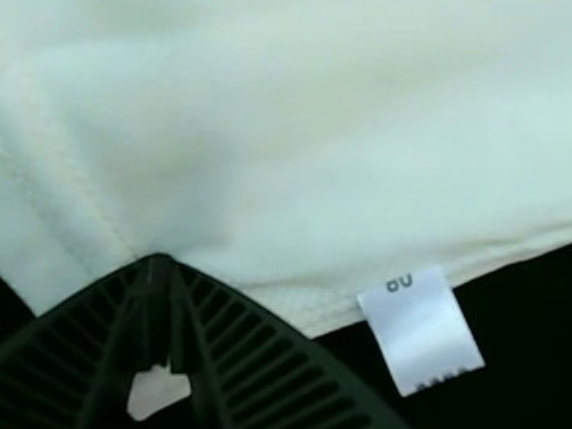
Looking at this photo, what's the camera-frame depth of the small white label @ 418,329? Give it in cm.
14.8
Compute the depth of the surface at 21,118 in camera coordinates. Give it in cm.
12.6
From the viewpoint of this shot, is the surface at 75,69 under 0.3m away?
yes
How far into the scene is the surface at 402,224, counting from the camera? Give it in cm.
14.4
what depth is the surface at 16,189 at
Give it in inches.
5.3
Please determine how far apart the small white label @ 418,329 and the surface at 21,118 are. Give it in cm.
8.7
